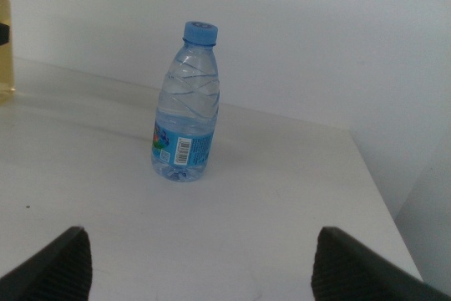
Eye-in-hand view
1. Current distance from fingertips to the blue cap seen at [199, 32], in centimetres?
27.3
